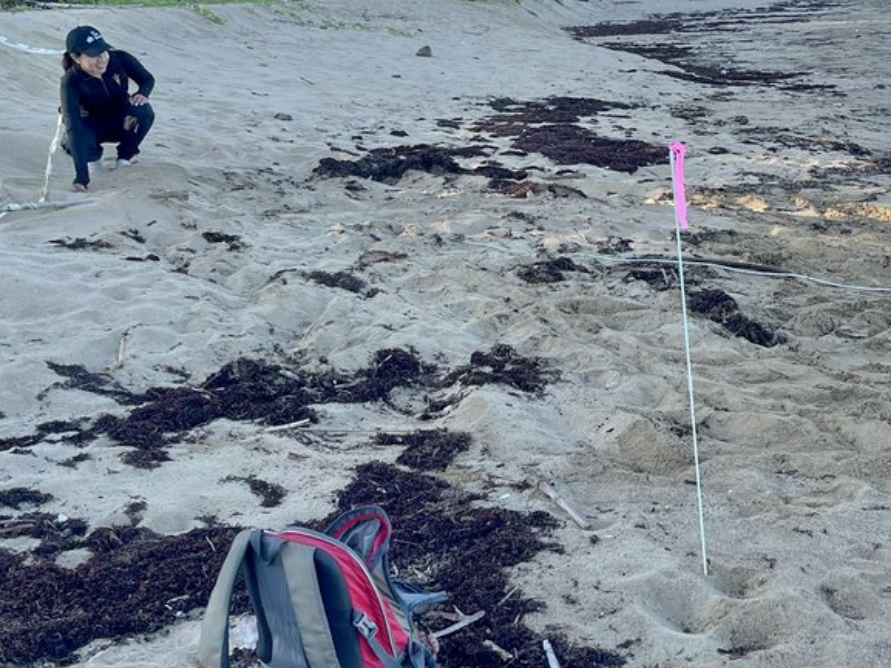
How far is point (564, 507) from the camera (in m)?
3.345
